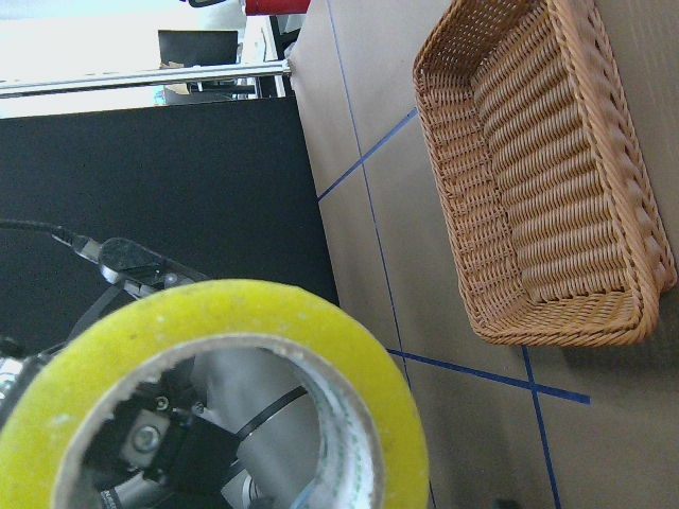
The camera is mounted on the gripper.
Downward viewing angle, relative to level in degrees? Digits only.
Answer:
16
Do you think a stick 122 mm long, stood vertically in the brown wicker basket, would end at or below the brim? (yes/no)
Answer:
No.
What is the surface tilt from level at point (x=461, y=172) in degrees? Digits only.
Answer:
65
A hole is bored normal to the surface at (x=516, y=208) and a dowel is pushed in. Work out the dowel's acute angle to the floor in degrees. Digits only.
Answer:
88
